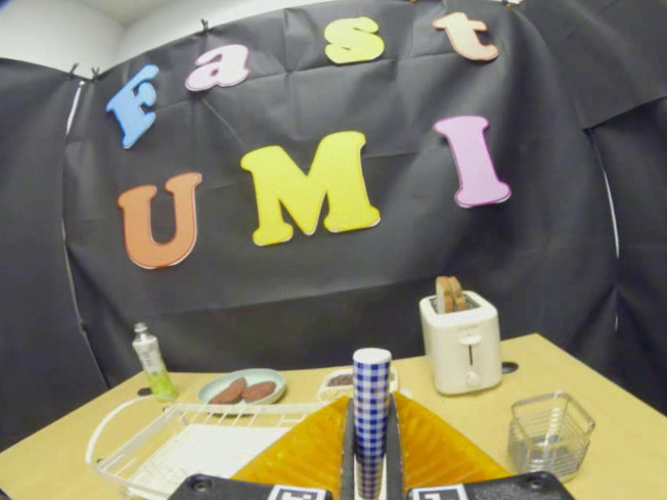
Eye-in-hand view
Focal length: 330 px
Input: How far away does pixel (461, 422) sit from the point where this was shot (inches)?
Output: 15.2 inches
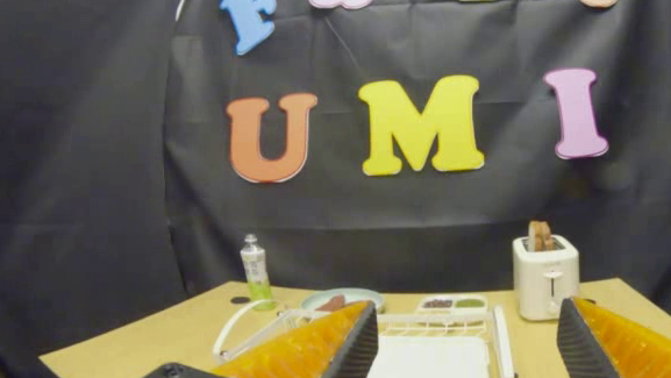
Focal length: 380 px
Input: How far away does pixel (293, 141) sit from the point where this was shot (inches)?
Output: 41.7 inches
